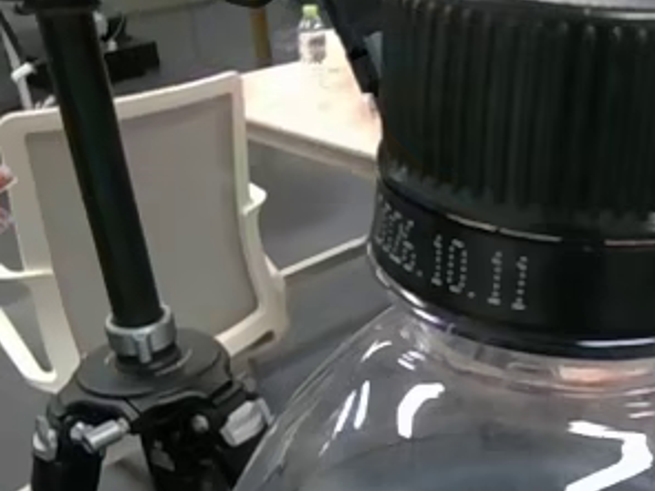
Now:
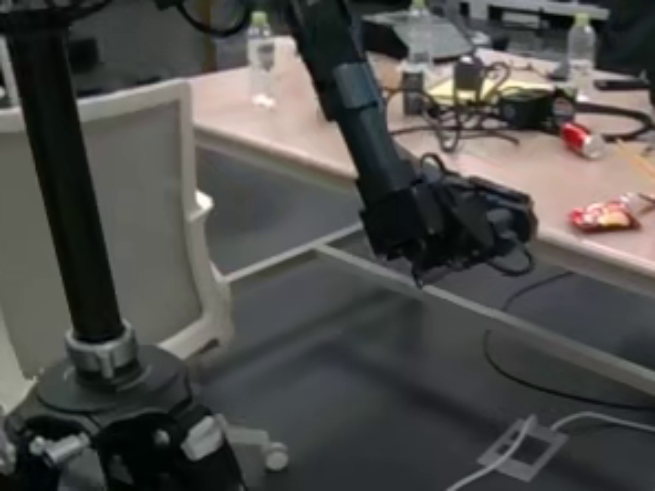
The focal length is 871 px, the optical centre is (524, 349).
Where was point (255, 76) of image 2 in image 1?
[307, 69]
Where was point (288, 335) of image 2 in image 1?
[345, 328]
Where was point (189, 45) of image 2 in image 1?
[243, 43]
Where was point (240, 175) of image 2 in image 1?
[297, 172]
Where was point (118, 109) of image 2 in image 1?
[168, 103]
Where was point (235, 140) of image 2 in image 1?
[288, 133]
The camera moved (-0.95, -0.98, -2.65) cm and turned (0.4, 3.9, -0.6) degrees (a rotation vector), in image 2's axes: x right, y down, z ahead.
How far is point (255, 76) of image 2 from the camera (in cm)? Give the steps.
Same point in image 1: (307, 69)
Lens distortion: small
Without the rotation = (307, 69) rotated by (-0.4, -3.9, 0.6) degrees = (246, 68)
Shift in x = 246 − 255 = -9 px, too small to triangulate
Depth ≈ 210.9 cm
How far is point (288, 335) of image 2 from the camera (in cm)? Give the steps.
Same point in image 1: (345, 328)
Lens distortion: small
Without the rotation = (345, 328) rotated by (-0.4, -3.9, 0.6) degrees = (282, 332)
Shift in x = 282 − 288 = -6 px, too small to triangulate
Depth ≈ 269.1 cm
